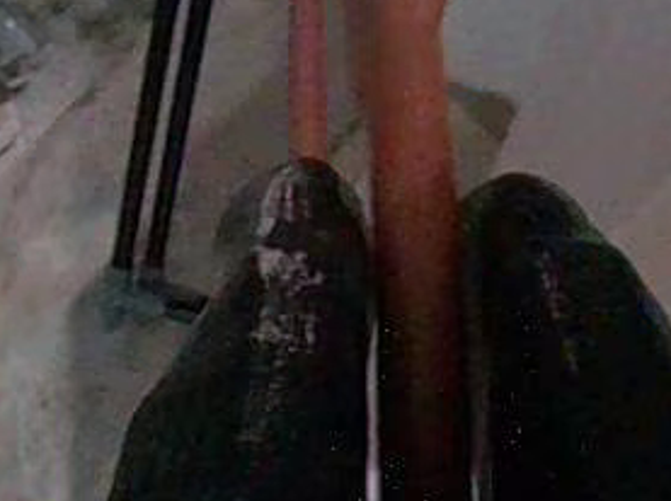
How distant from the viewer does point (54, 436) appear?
782 mm

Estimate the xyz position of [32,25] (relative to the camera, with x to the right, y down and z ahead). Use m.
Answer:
(-0.315, -0.235, 1.004)

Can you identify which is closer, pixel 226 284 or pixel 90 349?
pixel 226 284

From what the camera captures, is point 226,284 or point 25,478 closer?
point 226,284

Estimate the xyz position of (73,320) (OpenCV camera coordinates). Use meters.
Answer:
(-0.223, 0.059, 0.839)

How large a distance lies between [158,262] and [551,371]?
75.0cm

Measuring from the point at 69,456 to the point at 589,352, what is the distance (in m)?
0.759

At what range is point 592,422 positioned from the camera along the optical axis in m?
0.064

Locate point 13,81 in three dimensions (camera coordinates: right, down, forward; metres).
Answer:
(-0.320, -0.169, 0.961)

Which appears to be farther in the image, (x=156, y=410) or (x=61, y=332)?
(x=61, y=332)

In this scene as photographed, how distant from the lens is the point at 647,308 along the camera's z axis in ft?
0.236

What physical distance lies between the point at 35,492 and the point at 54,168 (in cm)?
30.9

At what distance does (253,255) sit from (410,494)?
0.076 ft

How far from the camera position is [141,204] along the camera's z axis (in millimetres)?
746

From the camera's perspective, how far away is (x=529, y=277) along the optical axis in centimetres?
7.4

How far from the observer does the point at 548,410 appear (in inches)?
2.59

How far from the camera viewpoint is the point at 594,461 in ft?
0.205

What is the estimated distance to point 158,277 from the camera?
0.810 m

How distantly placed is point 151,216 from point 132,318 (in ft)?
0.324

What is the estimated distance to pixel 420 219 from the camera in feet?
0.277
